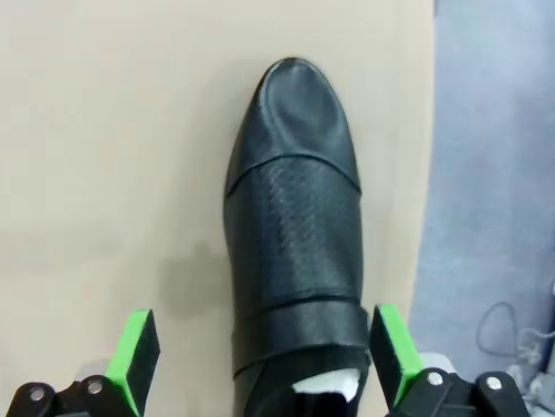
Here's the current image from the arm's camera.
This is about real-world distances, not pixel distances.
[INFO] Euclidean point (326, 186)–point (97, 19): 18.1 cm
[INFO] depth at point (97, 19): 22.3 cm
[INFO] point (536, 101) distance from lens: 142.8 cm
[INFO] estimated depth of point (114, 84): 23.1 cm
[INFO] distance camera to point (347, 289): 19.8 cm
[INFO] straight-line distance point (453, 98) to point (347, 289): 134.0 cm
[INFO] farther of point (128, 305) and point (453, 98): point (453, 98)
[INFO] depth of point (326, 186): 22.2 cm
